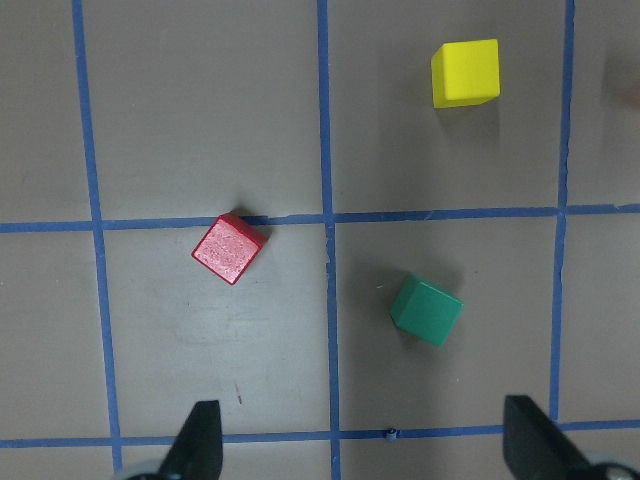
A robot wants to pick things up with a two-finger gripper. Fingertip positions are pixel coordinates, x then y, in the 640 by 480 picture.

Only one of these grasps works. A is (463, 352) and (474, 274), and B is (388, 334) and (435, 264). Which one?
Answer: B

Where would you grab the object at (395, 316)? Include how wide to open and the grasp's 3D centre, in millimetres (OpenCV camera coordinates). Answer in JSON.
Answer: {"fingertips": [[385, 283], [460, 329]], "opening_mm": 90, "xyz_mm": [99, 68, 464]}

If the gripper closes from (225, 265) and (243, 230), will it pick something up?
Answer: No

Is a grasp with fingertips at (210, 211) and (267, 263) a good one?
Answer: Yes

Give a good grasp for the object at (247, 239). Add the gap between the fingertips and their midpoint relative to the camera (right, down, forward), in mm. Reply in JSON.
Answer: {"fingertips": [[203, 224], [261, 267]], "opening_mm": 71, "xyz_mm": [-91, 7, 457]}

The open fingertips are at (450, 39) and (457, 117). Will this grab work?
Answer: Yes

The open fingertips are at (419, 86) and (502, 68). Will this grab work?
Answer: Yes

